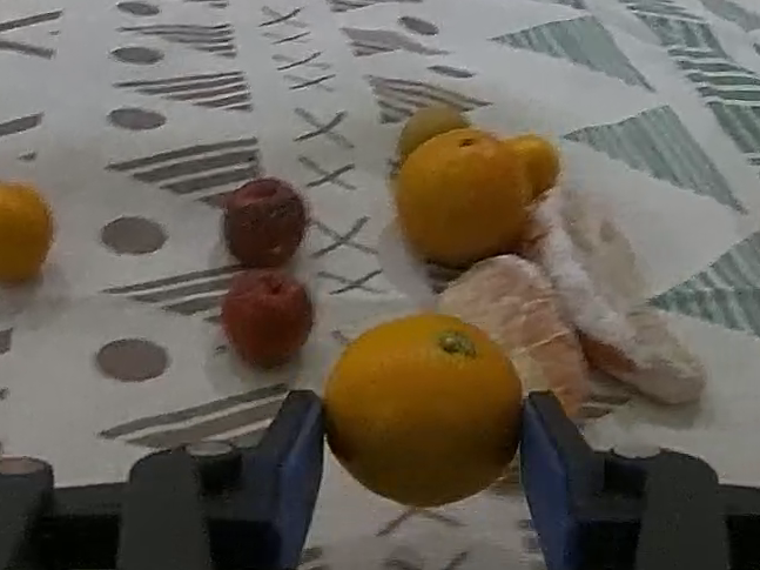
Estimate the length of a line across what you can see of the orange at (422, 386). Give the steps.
Actual size ≈ 3.4 cm
Edge pixels: (422, 314), (422, 507)
Size in the image = 507 − 314 = 193 px
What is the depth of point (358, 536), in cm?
18.7
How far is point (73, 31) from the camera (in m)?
0.317
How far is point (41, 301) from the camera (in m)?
0.215
